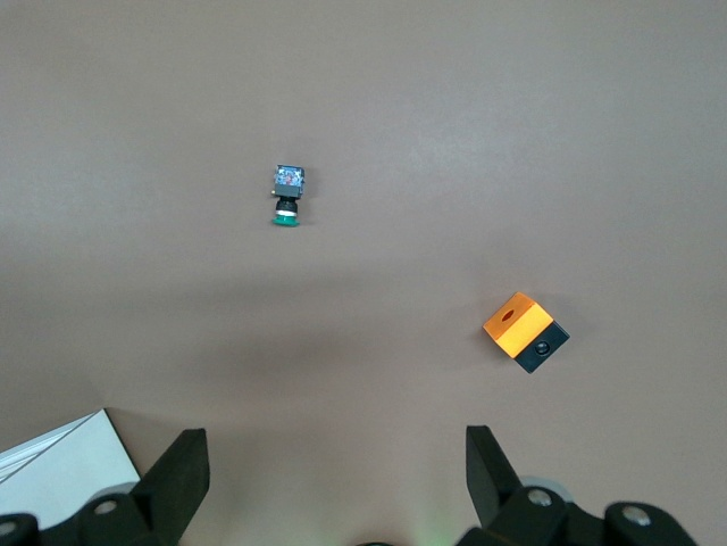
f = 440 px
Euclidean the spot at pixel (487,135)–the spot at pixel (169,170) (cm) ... 43.9
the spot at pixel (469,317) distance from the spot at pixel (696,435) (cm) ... 38.7
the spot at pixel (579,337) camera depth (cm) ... 62.9
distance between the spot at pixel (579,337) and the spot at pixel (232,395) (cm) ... 51.8
